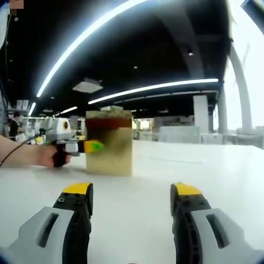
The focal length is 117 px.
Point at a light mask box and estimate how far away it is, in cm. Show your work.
Location: (108, 142)
Opposite edges: (84, 142), (132, 142)
Size in the image = 132 - 84 = 48 px
Actual size ≈ 12.2 cm
Distance = focal length · actual size / size in the image = 117 · 12.2 / 48 = 29.7 cm
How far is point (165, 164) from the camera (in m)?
0.391
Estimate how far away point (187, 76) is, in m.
3.245
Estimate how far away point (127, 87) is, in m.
4.371
